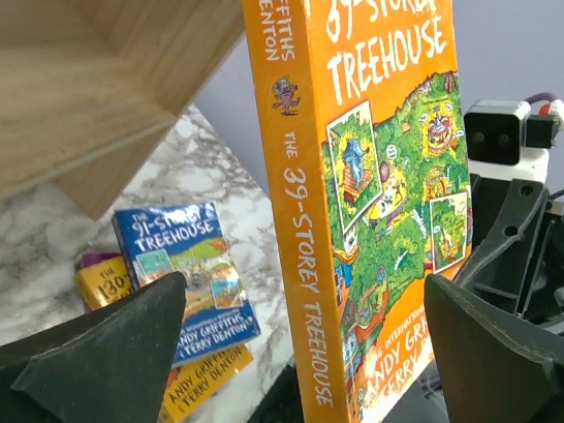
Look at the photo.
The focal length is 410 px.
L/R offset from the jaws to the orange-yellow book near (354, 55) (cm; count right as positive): +1.8
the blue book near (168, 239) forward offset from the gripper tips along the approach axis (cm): 23.9
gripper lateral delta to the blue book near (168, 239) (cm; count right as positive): -18.7
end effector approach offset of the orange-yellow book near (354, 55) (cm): 5.7
